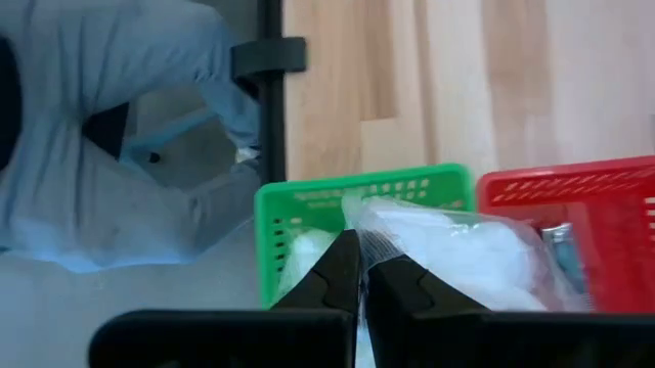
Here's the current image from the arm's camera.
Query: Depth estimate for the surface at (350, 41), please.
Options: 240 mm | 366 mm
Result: 240 mm
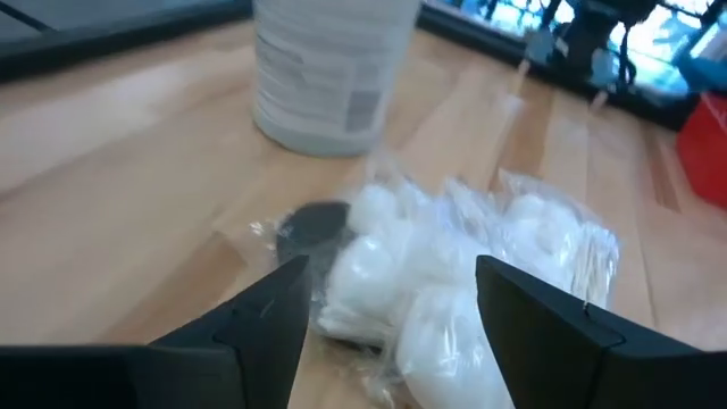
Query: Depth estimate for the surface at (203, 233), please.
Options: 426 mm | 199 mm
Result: 199 mm
